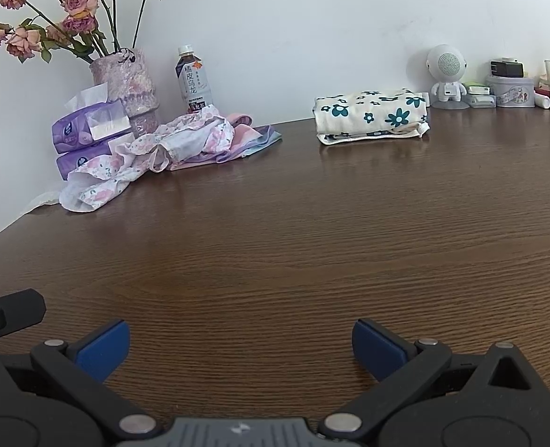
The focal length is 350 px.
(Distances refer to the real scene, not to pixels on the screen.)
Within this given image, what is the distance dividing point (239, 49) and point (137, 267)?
0.590m

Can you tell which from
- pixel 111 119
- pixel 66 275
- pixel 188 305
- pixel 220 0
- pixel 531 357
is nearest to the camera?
pixel 531 357

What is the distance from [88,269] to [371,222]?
24.6cm

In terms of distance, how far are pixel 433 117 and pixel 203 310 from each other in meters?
0.537

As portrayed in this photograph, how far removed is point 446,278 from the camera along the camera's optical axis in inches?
7.31

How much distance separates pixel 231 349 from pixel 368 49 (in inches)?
27.03

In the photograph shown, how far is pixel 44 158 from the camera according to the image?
2.837 feet

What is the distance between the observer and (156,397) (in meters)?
0.146

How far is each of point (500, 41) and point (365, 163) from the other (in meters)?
0.570

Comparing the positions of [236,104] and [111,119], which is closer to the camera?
[111,119]

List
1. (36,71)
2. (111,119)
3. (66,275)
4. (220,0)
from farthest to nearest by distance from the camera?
(36,71)
(220,0)
(111,119)
(66,275)

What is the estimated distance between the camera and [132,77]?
2.100 feet

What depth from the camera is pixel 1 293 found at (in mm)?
270

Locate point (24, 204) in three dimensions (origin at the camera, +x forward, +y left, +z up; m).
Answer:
(0.951, 0.831, 0.073)

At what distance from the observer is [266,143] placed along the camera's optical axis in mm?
546

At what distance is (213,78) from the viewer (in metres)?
0.723

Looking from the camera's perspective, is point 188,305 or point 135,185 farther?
point 135,185

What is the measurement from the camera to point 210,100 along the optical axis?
703mm

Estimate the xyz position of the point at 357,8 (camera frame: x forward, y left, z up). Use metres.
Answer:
(0.619, -0.182, 0.448)

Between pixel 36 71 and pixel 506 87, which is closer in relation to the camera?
pixel 506 87

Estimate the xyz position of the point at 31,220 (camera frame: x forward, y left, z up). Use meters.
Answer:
(0.478, 0.400, 0.008)

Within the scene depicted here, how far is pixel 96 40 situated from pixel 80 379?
739 millimetres

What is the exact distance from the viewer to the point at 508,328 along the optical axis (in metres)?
0.140
